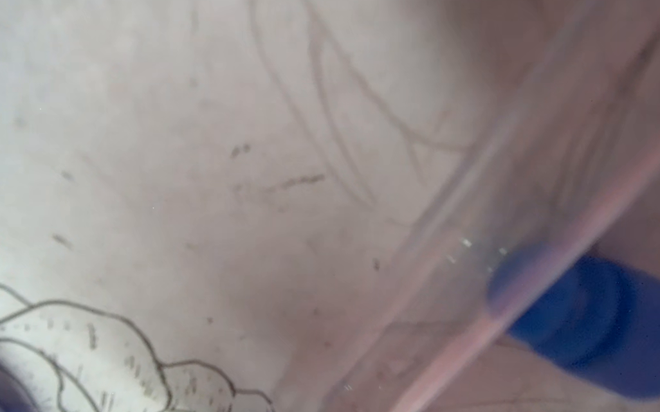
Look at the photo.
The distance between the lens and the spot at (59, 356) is 2.7 inches.
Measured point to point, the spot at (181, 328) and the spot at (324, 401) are 1.2 inches apart.
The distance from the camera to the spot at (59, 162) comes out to 2.0 inches.
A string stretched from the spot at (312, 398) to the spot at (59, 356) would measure 1.8 inches.
